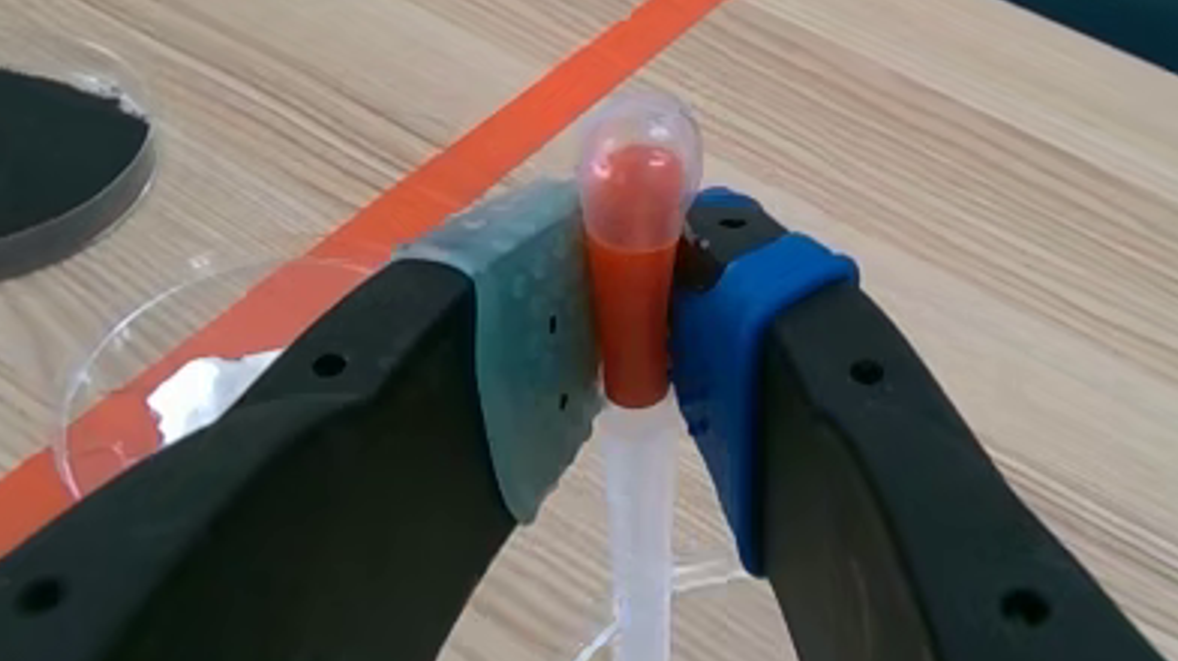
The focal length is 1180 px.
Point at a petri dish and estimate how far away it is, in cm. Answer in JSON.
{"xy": [196, 335], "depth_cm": 28.0}
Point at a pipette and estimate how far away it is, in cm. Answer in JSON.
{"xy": [644, 139], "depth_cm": 9.9}
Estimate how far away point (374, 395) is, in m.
0.080
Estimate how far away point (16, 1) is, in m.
0.358
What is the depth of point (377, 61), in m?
0.365
